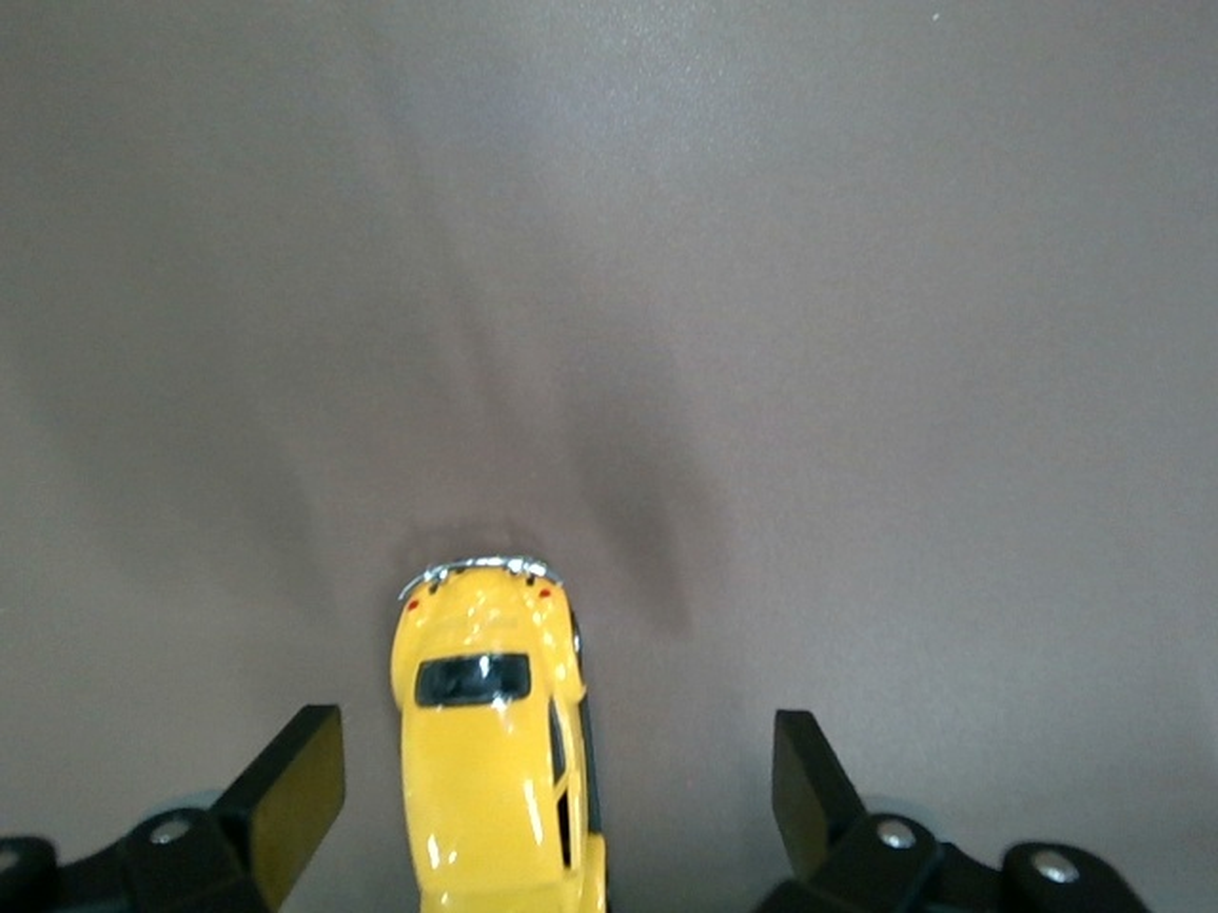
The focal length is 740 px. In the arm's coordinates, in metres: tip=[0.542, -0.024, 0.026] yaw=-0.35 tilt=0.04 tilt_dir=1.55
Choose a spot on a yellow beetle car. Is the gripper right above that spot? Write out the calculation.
Yellow beetle car: pixel (499, 761)
Going straight down, the gripper lands at: (566, 718)
Gap right in the image ≈ -0.015 m
Gap up in the image ≈ -0.006 m
Image right, in the arm's axes = (cos(yaw), sin(yaw)) = (cos(-0.35), sin(-0.35)) = (0.939, -0.343)
Image up, in the arm's axes = (-sin(yaw), cos(yaw)) = (0.343, 0.939)
Move = gap right × image right + gap up × image up = -0.015 × (0.939, -0.343) + (-0.006) × (0.343, 0.939) = (-0.016, 0.000) m
Goal = tip + move = (0.542, -0.024) + (-0.016, 0.000) = (0.526, -0.024) m
Length of the move = √((-0.016)² + 0.000²) = 0.016 m
Lined up (within 0.02 m)? 0.016 < 0.02, so yes
